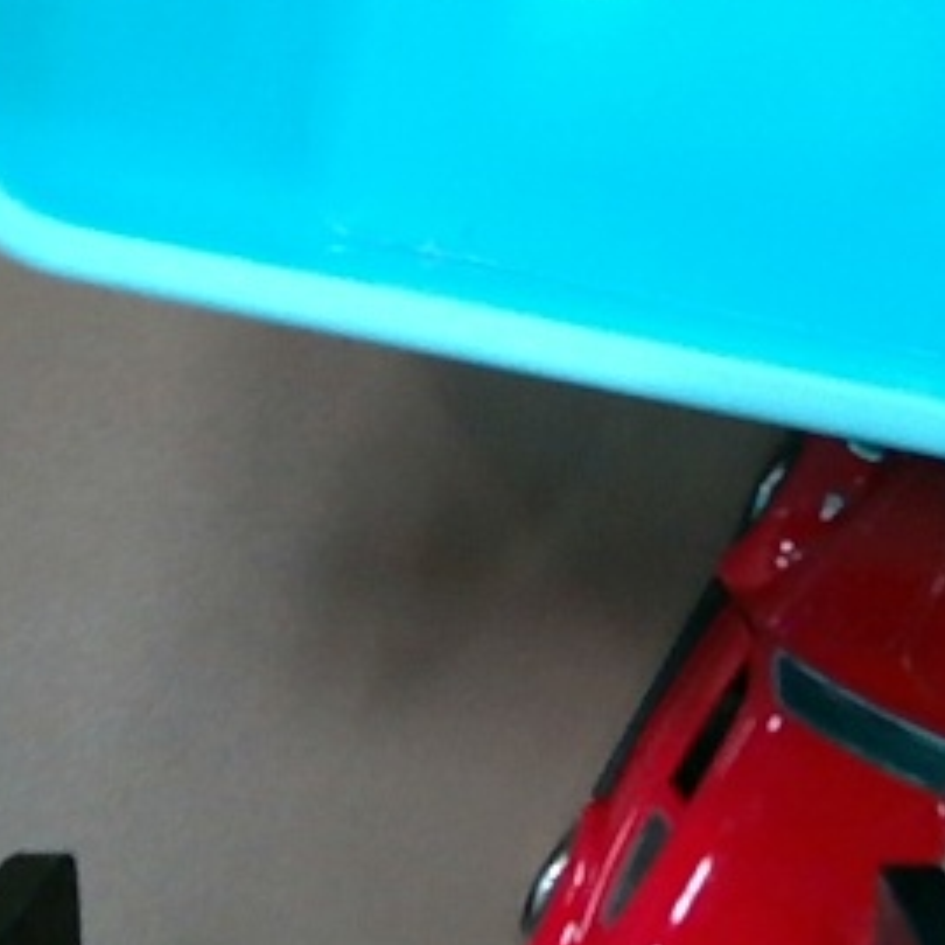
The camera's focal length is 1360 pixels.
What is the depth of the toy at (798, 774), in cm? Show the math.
True size ~ 4.9 cm
Opposite edges: (649, 690), (942, 855)
Size in the image = sqrt((942 - 649)**2 + (855 - 690)**2) = 336 px
Depth = focal length * true size / size in the image = 1360 * 4.9 / 336 = 19.8 cm
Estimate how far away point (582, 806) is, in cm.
21.6
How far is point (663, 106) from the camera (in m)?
0.205
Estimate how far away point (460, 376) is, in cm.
21.1
